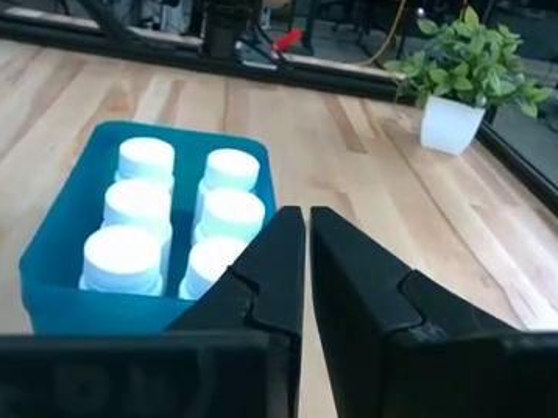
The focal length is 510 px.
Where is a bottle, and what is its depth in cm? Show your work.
Location: (120, 245)
Opposite edges: (85, 256), (159, 262)
Span in the image = √((159 - 85)² + (262 - 256)²) = 74 px
Actual span ≈ 3.2 cm
Depth = focal length × actual span / span in the image = 510 × 3.2 / 74 = 22.1 cm
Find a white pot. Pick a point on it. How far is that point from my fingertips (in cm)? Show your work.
Where the fingertips would meet: pixel (317, 235), depth ≈ 10.9 cm
White pot: pixel (452, 119), depth ≈ 58.9 cm
Ahead = object depth - fingertip depth = 58.9 - 10.9 = 48.0 cm
Right of the fingertips ≈ 20.4 cm
Down from the fingertips ≈ -5.3 cm
Total distance = √(ahead² + right² + down²) = √(48.0² + 20.4² + (-5.3)²) = 52.4 cm
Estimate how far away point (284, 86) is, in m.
0.734
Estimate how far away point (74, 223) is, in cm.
30.1
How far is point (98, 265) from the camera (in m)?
0.217
